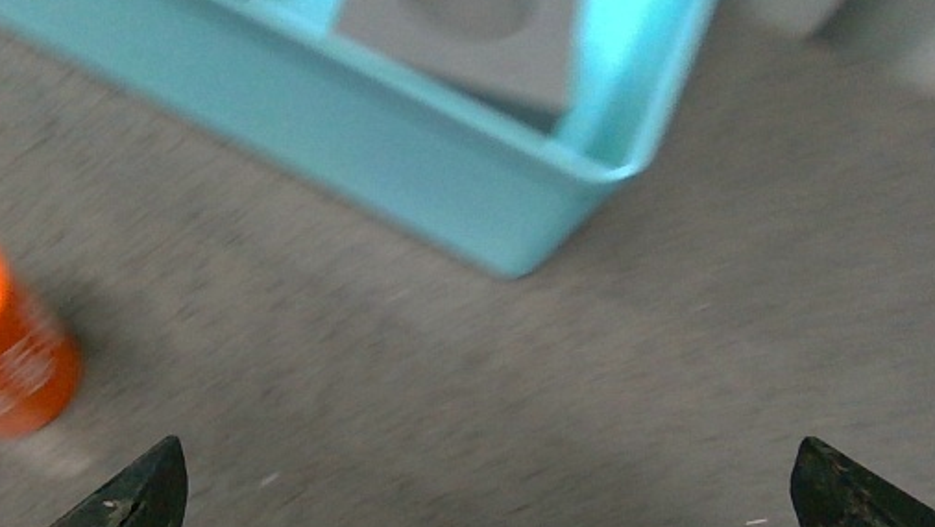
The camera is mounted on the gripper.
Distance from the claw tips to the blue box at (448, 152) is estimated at 6.0 inches.
